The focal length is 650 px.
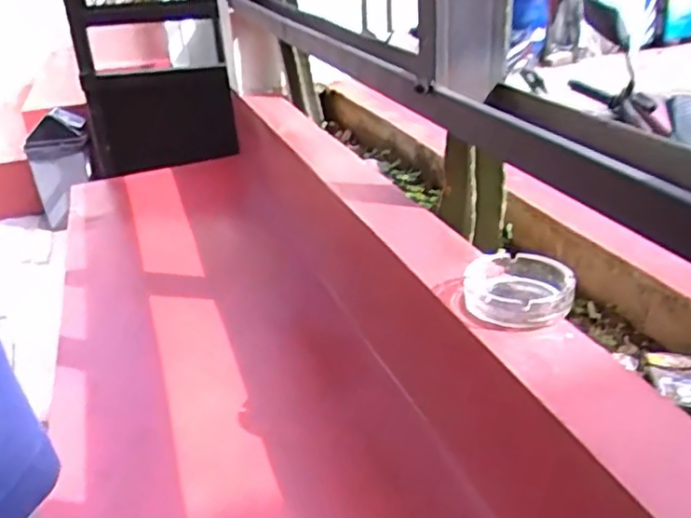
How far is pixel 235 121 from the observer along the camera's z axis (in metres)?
1.746

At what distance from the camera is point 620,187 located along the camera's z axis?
38.1 cm

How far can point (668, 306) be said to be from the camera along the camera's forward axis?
668mm

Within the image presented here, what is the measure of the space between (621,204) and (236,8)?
4.482ft

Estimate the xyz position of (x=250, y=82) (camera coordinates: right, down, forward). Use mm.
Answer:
(-252, -466, 1711)

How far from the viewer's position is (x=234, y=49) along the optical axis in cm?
167.5

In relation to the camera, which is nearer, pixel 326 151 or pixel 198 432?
pixel 198 432

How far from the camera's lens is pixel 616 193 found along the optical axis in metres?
0.387

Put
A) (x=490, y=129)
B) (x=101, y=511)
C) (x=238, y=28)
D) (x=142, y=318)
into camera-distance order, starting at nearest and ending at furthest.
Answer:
(x=490, y=129), (x=101, y=511), (x=142, y=318), (x=238, y=28)

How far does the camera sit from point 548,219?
83.6 centimetres

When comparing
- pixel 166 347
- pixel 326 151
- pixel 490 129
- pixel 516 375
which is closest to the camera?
pixel 490 129

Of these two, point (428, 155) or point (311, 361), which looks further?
point (428, 155)

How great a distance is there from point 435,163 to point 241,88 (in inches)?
30.52

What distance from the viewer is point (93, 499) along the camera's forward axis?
76.2 centimetres

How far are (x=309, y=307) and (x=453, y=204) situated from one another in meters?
0.319

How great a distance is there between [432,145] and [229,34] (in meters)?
0.763

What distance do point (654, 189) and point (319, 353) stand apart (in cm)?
73.8

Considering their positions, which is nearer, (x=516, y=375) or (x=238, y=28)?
(x=516, y=375)

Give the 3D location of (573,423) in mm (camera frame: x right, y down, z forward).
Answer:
(177, 128, 505)

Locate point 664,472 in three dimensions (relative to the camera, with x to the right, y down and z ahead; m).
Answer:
(0.225, 0.151, 0.458)

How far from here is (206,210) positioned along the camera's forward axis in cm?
178.2

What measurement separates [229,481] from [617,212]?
0.556 m

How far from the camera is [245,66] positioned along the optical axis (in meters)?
1.701
